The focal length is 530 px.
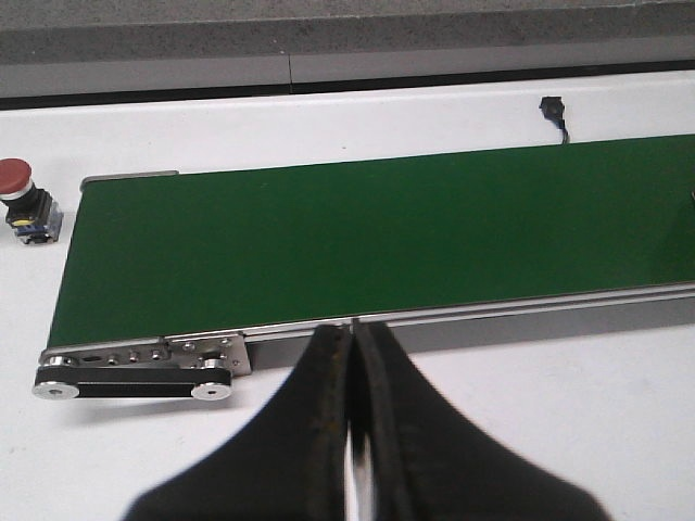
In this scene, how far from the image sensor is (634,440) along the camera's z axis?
1.274 feet

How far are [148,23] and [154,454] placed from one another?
39.4 centimetres

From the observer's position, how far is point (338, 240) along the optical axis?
40.7cm

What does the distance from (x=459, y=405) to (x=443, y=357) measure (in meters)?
0.039

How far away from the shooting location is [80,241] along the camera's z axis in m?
0.402

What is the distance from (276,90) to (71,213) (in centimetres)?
25.4

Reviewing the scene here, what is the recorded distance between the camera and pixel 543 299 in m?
0.379

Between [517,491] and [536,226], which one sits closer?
[517,491]

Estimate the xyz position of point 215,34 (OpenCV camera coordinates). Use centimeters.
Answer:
(-13.4, -20.4, 54.0)

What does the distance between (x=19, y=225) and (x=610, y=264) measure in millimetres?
477

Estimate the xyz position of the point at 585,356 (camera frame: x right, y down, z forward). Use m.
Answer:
(0.189, 0.096, 0.428)

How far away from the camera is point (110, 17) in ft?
1.726

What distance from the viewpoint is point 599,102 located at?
613 millimetres

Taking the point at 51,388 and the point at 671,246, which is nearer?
the point at 51,388

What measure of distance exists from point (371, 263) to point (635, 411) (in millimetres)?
226

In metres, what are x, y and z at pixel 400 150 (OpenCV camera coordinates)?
(0.055, -0.091, 0.563)

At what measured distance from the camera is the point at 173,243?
40.3 centimetres

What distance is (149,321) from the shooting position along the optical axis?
362mm

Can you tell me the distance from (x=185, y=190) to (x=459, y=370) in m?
0.263

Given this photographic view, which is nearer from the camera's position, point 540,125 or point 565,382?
point 565,382

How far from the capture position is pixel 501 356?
0.427m

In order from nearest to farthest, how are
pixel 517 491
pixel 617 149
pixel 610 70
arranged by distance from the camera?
pixel 517 491 < pixel 617 149 < pixel 610 70

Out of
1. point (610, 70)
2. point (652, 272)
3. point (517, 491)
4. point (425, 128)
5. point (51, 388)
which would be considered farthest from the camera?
point (610, 70)
